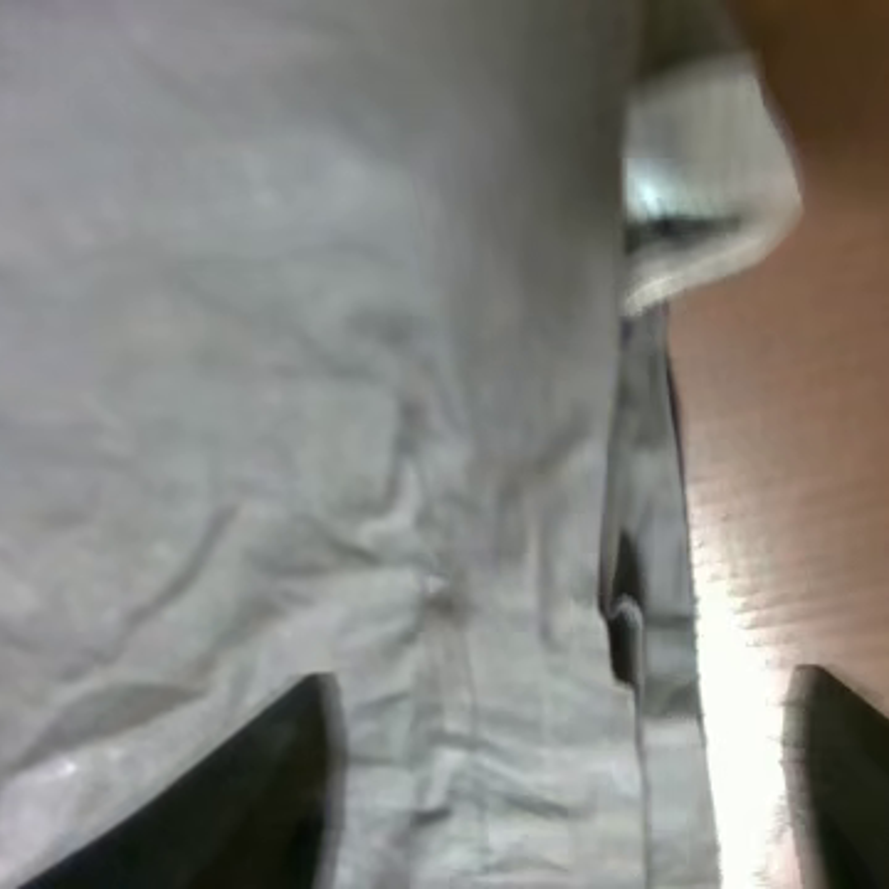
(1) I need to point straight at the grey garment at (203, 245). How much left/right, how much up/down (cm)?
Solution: 8.6 left, 3.5 up
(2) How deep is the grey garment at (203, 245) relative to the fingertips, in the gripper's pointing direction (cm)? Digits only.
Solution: 12.0
